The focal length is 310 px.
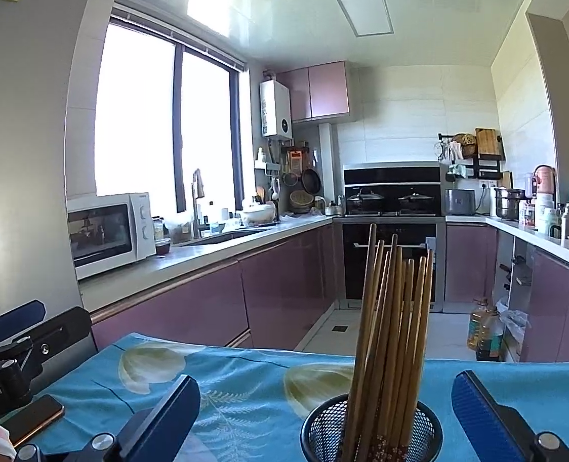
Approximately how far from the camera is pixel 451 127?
8.284ft

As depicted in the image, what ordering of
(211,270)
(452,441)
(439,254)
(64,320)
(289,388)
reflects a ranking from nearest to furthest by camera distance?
(64,320) < (452,441) < (289,388) < (211,270) < (439,254)

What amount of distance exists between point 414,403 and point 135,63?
2.046 meters

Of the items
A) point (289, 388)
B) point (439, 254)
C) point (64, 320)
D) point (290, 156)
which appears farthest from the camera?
point (290, 156)

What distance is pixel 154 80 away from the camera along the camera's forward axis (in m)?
1.691

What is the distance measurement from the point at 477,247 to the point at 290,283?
146.9cm

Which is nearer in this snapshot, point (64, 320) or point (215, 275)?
point (64, 320)

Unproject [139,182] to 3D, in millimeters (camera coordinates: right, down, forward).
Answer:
(-824, -302, 1633)

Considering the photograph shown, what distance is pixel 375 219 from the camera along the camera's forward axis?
2385 millimetres

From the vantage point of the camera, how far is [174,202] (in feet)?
6.239

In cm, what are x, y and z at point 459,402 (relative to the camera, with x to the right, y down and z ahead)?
(6.4, 6.1, 8.7)

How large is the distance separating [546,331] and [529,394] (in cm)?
95.5

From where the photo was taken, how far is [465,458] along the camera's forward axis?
0.617 ft

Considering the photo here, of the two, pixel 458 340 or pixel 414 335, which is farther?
pixel 458 340

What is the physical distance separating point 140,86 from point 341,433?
197.9 centimetres

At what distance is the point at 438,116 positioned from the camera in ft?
8.433

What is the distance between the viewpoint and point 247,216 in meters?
2.300

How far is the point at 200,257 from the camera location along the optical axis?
1058 millimetres

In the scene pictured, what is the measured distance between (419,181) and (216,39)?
208.1cm

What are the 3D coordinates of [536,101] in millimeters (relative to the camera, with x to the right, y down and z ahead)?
(1534, -948, 1386)

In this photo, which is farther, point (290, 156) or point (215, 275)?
point (290, 156)

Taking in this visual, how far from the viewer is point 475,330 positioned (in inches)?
61.96

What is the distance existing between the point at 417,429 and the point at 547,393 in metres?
0.236
